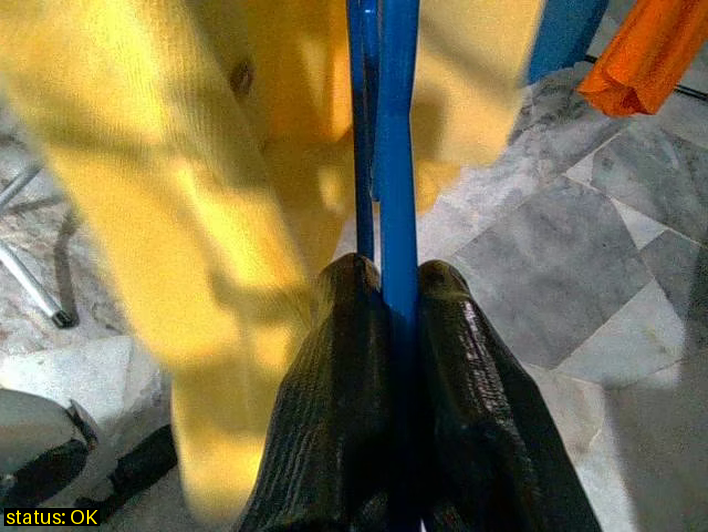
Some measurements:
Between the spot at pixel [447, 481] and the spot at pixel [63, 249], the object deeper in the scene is the spot at pixel [63, 249].
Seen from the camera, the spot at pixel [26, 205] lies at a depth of 101 cm.
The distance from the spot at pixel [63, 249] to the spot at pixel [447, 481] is 109 cm.
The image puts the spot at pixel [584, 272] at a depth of 88 cm.
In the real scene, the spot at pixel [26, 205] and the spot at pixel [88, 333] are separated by 39 cm, point to point.
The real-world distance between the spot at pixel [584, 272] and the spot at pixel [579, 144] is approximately 34 cm.
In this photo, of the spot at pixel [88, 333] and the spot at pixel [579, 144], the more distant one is the spot at pixel [579, 144].
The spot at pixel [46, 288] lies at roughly 90 cm from the camera.
